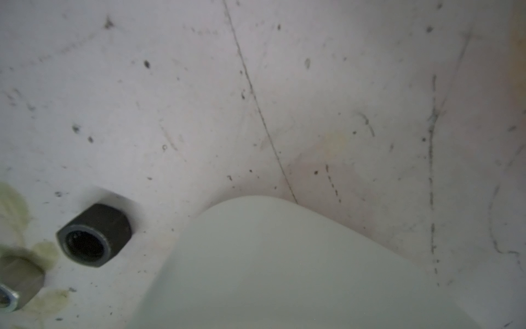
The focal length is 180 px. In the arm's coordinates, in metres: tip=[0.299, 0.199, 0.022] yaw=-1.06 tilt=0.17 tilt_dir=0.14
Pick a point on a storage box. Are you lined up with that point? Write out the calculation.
Storage box: at (284, 270)
Spot straight below the gripper: (260, 256)
Error right in the image ≈ 0.006 m
Error up in the image ≈ 0.029 m, after correcting for the viewing angle (in raw pixels, the point is below the landing spot)
Image right, in the arm's axes = (cos(yaw), sin(yaw)) = (cos(-1.06), sin(-1.06)) = (0.489, -0.872)
Image up, in the arm's axes = (-sin(yaw), cos(yaw)) = (0.872, 0.489)
Move = error right · image right + error up · image up = 0.006 · (0.489, -0.872) + 0.029 · (0.872, 0.489) = (0.028, 0.009) m
Target = tip + move = (0.299, 0.199) + (0.028, 0.009) = (0.327, 0.208) m
Distance to move = √(0.028² + 0.009²) = 0.029 m
Lined up (within 0.02 m)? 0.029 ≥ 0.02, so no
